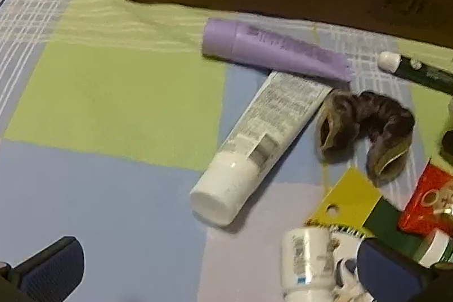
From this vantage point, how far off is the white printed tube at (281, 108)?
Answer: 26.7 cm
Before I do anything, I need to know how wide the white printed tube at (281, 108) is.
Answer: 3.2 cm
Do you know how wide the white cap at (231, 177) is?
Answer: 2.7 cm
